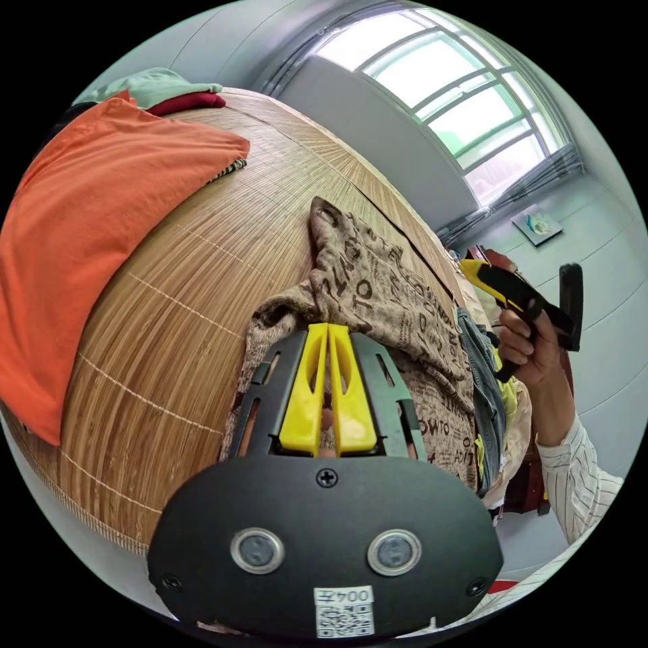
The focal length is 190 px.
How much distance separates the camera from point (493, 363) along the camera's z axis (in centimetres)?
61.4

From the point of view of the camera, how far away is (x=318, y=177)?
1.446 ft

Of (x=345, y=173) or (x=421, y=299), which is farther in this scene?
(x=345, y=173)

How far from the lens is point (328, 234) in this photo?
0.267 m

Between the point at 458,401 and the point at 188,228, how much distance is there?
2.230 ft

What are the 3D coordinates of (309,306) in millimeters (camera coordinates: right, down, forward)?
(-17, -25, 203)

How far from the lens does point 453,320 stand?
77.4 centimetres

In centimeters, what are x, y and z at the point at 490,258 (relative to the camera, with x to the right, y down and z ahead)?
(207.4, -90.3, 175.3)

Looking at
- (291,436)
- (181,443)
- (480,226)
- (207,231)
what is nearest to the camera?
(291,436)

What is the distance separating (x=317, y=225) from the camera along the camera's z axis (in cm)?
27.8

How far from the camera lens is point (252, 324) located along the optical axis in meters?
0.169

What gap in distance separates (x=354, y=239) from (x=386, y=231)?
36.8cm

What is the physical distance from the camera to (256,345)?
157mm

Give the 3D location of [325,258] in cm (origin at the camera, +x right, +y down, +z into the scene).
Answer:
(0.0, -9.6, 24.5)

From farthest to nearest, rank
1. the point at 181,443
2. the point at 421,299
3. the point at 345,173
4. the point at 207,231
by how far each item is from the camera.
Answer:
the point at 345,173, the point at 421,299, the point at 207,231, the point at 181,443

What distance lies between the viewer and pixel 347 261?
285 millimetres

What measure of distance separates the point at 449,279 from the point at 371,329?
1.224m

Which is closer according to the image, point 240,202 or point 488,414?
point 240,202

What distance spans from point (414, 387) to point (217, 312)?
0.337m

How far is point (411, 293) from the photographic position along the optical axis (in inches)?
17.13

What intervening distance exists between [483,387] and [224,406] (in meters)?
0.864

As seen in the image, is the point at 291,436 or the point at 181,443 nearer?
the point at 291,436

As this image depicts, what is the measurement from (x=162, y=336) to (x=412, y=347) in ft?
1.115
